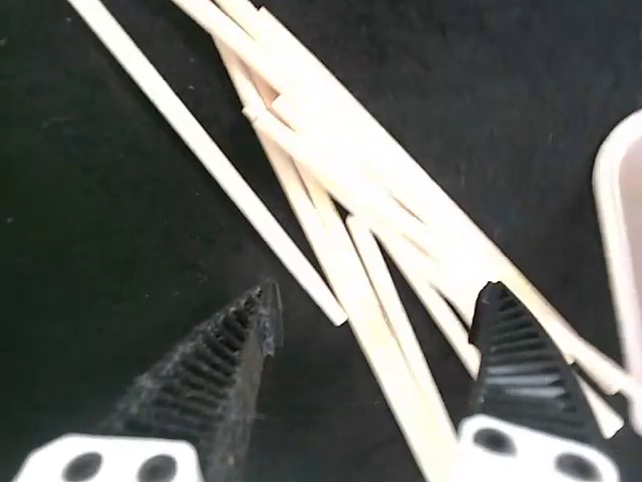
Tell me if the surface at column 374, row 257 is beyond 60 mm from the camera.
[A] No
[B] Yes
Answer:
[B]
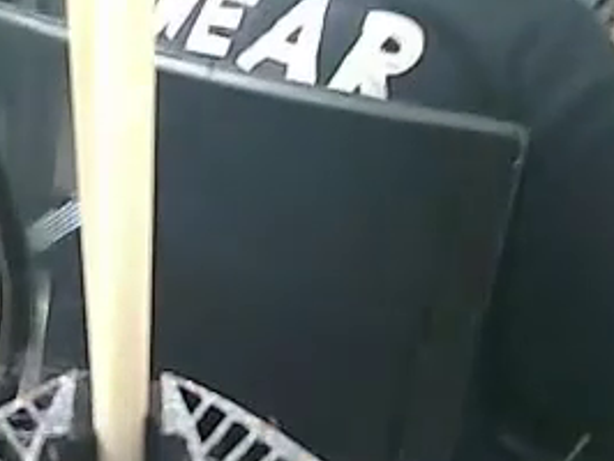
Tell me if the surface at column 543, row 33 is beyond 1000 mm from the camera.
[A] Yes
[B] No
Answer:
[B]
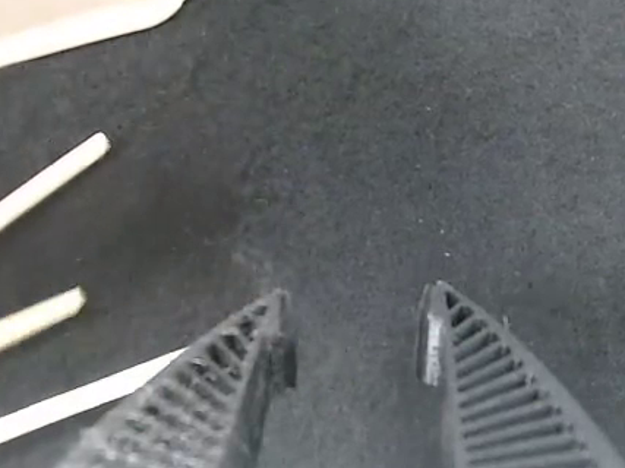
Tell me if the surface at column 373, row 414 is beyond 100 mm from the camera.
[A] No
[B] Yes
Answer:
[B]
